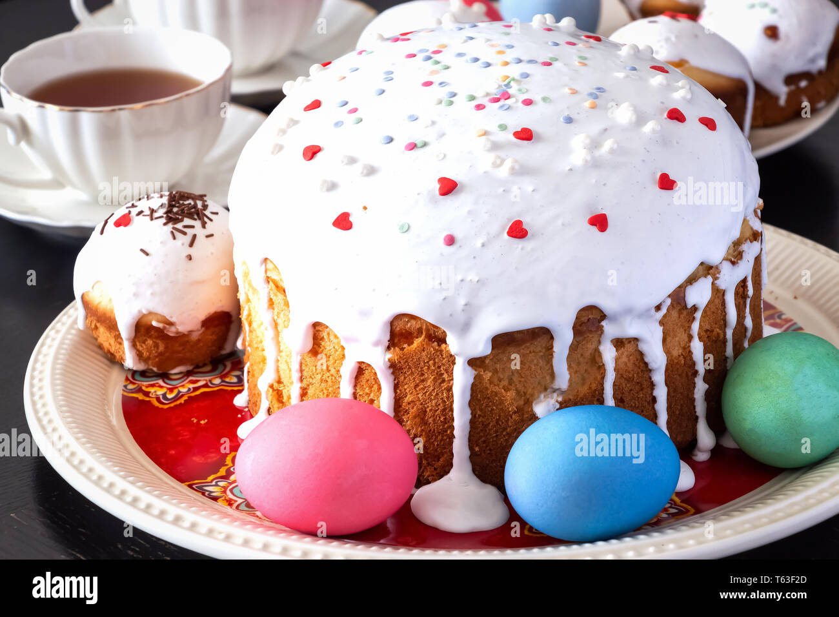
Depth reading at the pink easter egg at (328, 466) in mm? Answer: About 494 mm.
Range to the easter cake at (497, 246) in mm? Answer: The easter cake at (497, 246) sits about 509 mm away.
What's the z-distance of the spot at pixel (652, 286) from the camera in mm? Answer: The camera is 520 mm from the spot at pixel (652, 286).
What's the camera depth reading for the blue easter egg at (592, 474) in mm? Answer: Its depth is about 491 mm.
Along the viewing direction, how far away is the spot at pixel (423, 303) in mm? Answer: I'd estimate 511 mm.
